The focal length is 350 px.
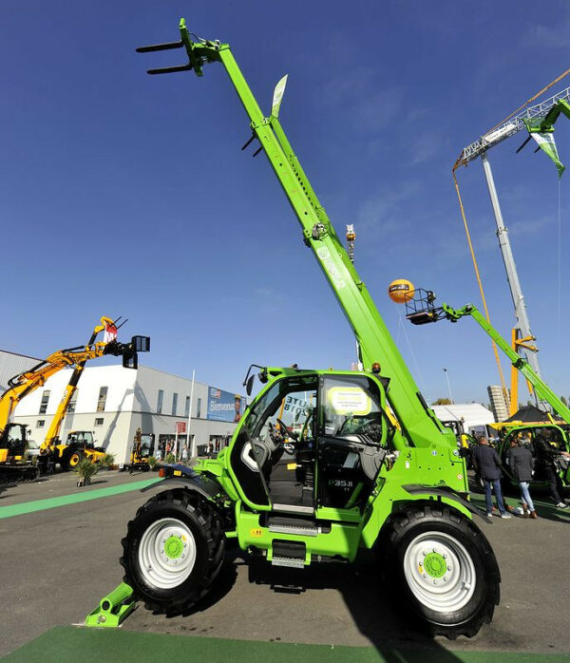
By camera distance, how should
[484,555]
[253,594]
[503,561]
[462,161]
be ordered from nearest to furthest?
[484,555] < [253,594] < [503,561] < [462,161]

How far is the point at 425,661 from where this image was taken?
2752mm

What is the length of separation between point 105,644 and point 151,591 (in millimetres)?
589

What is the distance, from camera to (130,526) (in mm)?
3732

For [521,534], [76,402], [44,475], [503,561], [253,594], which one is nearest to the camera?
[253,594]

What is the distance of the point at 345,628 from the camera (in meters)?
3.24

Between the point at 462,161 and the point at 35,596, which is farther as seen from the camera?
the point at 462,161

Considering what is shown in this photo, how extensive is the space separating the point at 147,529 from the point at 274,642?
1650 mm

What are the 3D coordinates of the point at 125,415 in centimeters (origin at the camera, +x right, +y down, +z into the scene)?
(-1227, 648, 2661)

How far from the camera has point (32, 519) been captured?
26.9ft

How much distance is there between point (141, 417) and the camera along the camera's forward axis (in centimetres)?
2766

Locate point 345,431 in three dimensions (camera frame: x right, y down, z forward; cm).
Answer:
(71, 117, 404)

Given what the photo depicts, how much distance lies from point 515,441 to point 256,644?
30.6 feet

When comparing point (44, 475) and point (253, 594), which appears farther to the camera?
point (44, 475)

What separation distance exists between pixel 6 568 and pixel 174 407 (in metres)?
28.7

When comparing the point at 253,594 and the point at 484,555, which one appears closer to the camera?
the point at 484,555

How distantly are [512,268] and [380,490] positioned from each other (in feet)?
94.4

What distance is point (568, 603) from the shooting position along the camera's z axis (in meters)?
3.79

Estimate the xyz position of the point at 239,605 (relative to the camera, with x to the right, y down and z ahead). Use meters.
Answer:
(-0.48, 2.93, 3.68)

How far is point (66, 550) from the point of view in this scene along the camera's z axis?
18.6ft

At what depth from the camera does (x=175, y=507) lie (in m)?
3.66

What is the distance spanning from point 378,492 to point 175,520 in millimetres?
2217

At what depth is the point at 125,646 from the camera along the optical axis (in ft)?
9.57
